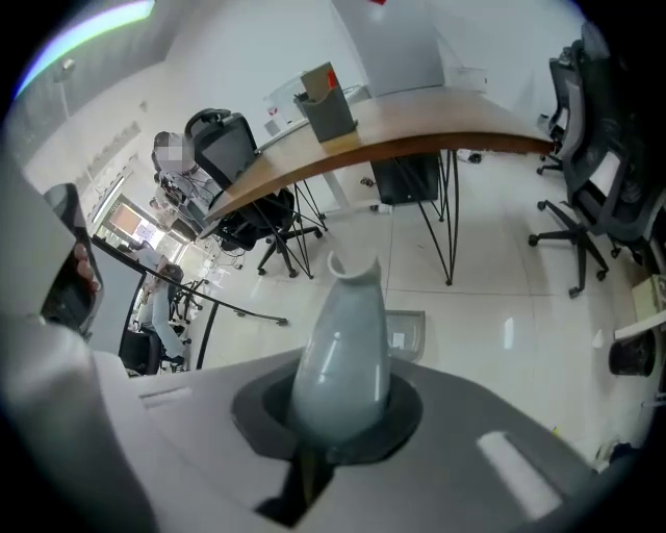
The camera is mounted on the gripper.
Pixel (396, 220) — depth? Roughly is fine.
Somewhere near 105 centimeters.

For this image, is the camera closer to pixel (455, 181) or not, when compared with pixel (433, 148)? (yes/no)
No

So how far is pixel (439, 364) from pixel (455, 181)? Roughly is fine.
It comes to 74 centimeters.

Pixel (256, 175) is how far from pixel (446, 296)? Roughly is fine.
Best guess: 97 centimeters.

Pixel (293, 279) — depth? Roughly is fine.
About 117 centimeters from the camera.

